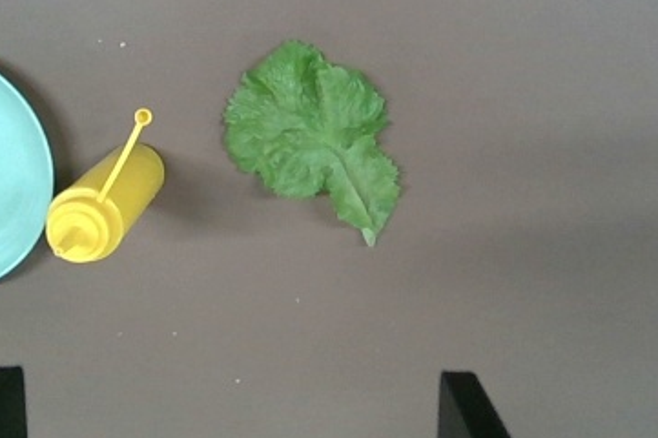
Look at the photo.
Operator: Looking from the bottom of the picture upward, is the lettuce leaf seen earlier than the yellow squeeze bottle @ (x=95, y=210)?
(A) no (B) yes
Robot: A
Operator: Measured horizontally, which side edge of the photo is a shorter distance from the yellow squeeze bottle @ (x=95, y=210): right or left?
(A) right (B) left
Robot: B
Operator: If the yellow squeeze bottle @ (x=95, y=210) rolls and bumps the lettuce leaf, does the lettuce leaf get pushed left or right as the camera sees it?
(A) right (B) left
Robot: A
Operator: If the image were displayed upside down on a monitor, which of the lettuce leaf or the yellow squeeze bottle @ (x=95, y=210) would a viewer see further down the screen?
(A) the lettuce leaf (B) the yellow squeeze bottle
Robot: A
